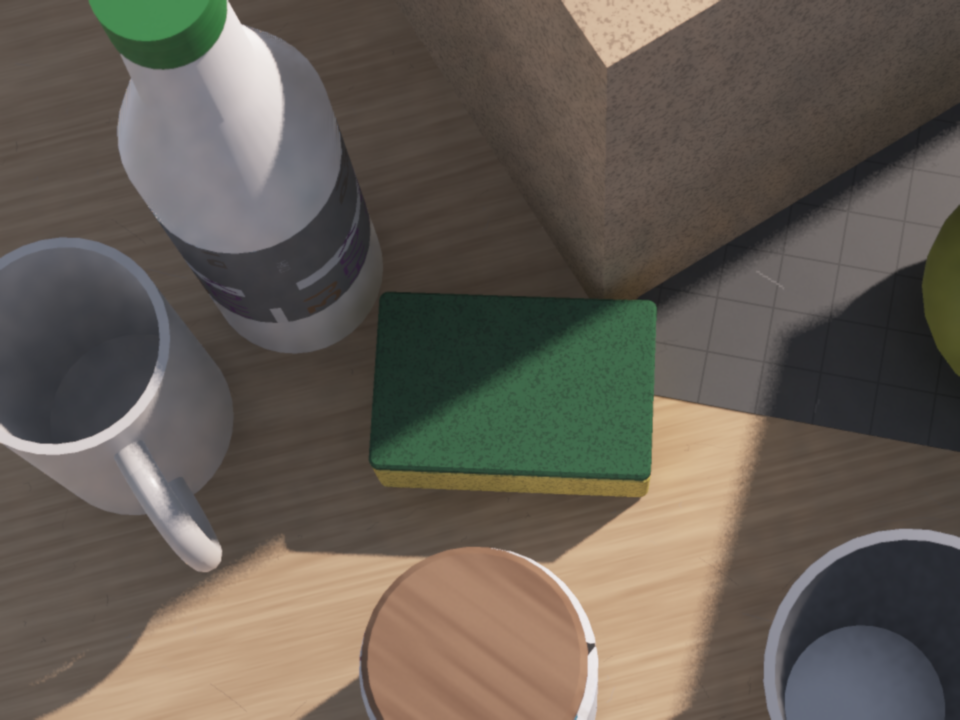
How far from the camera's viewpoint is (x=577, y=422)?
619mm

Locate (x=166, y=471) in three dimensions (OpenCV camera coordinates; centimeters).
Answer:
(-9.9, 3.5, 61.8)

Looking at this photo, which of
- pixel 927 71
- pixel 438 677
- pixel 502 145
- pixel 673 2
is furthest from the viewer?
pixel 502 145

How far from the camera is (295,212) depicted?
1.784 feet

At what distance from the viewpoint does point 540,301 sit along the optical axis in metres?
0.630

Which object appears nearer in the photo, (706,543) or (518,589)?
(518,589)

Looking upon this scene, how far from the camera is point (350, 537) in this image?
65.2 cm

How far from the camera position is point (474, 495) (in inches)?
25.70

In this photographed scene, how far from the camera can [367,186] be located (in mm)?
682

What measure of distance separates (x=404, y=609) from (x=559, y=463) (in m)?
0.119

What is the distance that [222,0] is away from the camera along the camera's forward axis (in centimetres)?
46.1

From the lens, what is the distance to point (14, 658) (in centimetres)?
64.8

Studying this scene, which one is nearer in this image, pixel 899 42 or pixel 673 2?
pixel 673 2

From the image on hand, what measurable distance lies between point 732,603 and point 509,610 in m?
0.150

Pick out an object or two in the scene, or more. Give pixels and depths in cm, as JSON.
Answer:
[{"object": "mug", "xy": [96, 375], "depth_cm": 66.6}]

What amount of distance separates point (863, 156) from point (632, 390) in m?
0.124

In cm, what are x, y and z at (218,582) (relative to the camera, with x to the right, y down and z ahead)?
(-8.7, 7.4, 65.1)
